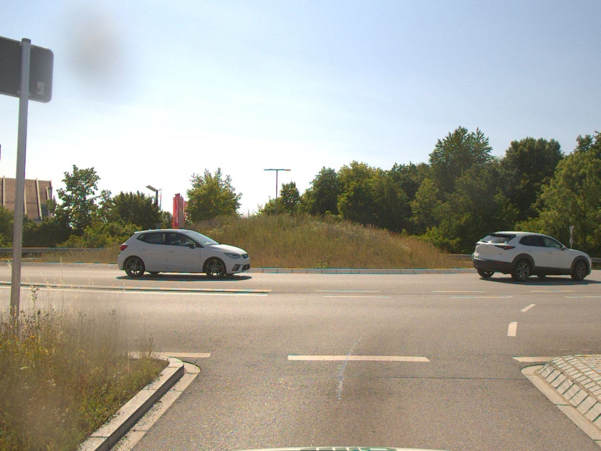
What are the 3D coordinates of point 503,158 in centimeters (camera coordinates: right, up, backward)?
(2423, 767, -7159)

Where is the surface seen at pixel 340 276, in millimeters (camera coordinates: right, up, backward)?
(1267, -1548, -19232)

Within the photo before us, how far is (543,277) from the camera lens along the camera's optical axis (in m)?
20.8

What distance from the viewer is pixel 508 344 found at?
308 inches

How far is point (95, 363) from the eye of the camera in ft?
17.2

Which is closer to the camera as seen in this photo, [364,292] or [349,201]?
[364,292]

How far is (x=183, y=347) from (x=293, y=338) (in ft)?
4.70

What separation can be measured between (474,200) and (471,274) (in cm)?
3868

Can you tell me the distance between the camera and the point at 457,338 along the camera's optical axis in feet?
27.2

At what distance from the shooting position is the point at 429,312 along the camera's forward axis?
11017 millimetres

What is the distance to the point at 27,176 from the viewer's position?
18.7ft

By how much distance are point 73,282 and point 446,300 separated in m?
9.98

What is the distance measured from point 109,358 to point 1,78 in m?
2.66

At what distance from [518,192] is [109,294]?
60815mm

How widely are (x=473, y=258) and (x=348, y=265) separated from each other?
22.0 feet

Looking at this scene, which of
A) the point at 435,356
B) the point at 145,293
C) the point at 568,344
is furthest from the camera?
the point at 145,293

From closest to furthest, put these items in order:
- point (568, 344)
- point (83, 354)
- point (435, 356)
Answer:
1. point (83, 354)
2. point (435, 356)
3. point (568, 344)

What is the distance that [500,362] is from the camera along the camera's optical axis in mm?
6747

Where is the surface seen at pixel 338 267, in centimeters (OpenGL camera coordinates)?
(139, -144, -2198)

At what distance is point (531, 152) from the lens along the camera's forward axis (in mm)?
69912

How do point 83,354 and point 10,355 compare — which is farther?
point 83,354

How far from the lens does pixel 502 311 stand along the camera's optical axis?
11.2m

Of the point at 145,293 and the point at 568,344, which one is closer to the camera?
the point at 568,344
